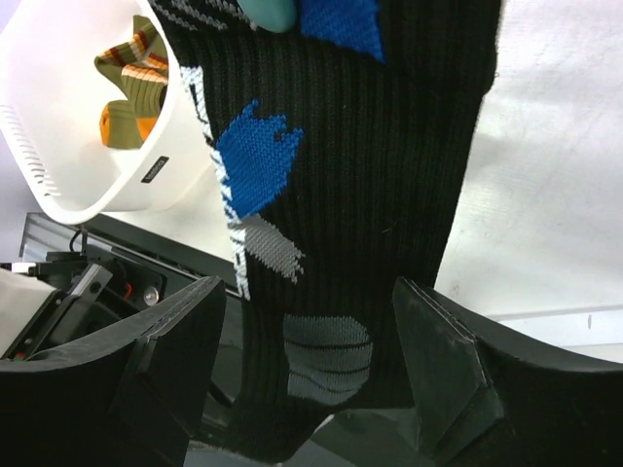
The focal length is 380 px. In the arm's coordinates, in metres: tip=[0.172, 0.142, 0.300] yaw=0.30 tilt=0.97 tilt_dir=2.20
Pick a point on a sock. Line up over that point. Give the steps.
Sock: pixel (338, 138)
Where the gripper would land: (302, 280)
Offset right in the image ≈ 0.021 m
Offset up in the image ≈ 0.049 m
Image right, in the arm's axes = (cos(yaw), sin(yaw)) = (cos(0.30), sin(0.30)) = (0.955, 0.296)
Image up, in the arm's axes = (-sin(yaw), cos(yaw)) = (-0.296, 0.955)
Move = offset right * image right + offset up * image up = 0.021 * (0.955, 0.296) + 0.049 * (-0.296, 0.955) = (0.006, 0.053) m
New position = tip + move = (0.172, 0.142) + (0.006, 0.053) = (0.178, 0.195) m
Length of the move = sqrt(0.006^2 + 0.053^2) = 0.053 m
Lined up before the move (within 0.02 m)? 0.053 >= 0.02, so no
